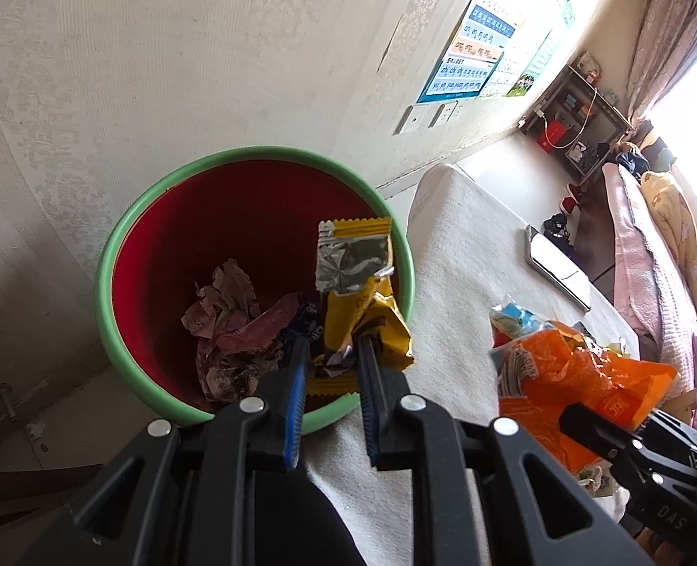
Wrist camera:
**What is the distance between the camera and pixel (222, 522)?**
1.6 inches

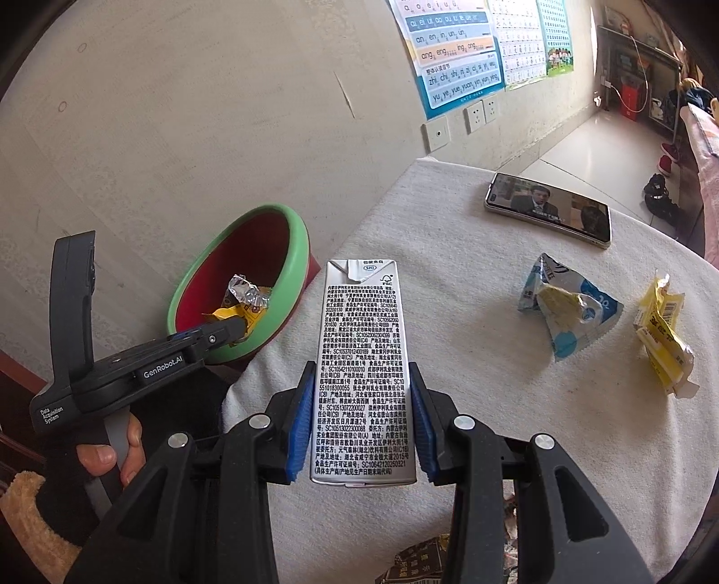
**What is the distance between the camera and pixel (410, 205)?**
13.0 inches

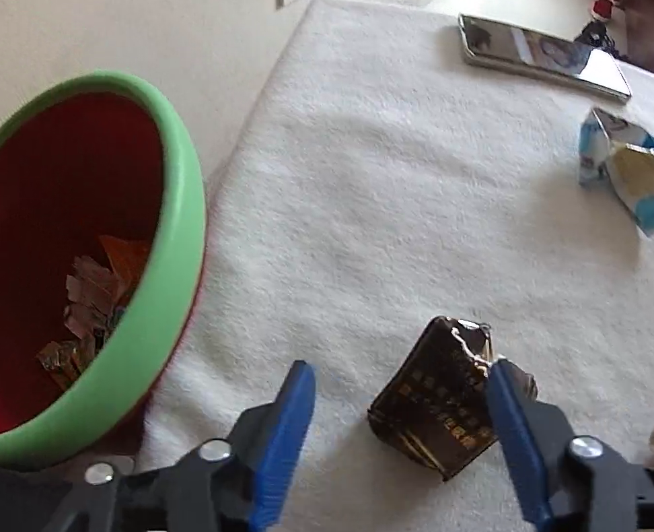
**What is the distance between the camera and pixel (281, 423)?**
3.6 inches

